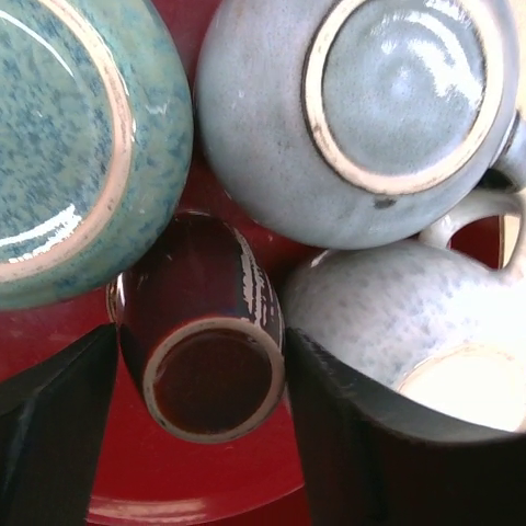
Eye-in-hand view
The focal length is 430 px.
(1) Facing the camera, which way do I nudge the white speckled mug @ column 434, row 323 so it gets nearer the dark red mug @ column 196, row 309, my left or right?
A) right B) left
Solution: A
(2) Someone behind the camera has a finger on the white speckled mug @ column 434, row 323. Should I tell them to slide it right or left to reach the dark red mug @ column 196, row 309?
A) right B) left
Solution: B
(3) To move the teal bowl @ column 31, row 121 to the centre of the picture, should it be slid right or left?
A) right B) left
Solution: A
